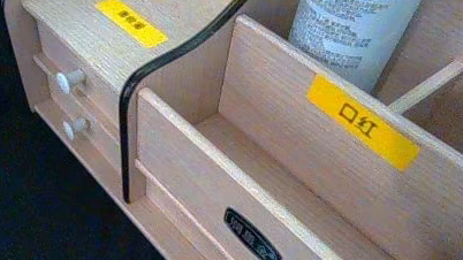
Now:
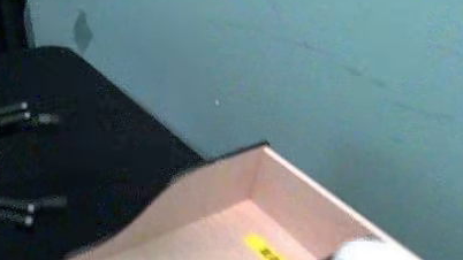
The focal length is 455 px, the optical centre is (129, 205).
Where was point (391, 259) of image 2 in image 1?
out of view
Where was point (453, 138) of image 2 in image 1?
out of view
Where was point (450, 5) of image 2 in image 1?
out of view
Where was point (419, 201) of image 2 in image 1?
out of view
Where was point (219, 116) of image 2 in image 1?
out of view
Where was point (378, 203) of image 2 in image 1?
out of view
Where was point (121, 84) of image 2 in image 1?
out of view
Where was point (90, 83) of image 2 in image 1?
out of view
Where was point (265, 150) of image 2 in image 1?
out of view
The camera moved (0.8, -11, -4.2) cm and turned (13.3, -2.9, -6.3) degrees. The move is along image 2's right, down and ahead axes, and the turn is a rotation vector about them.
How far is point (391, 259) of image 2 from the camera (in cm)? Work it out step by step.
In image 1: out of view, so can't triangulate
Estimated depth ≈ 19.3 cm
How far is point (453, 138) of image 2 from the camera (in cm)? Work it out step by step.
In image 1: out of view, so can't triangulate
Estimated depth ≈ 31.7 cm
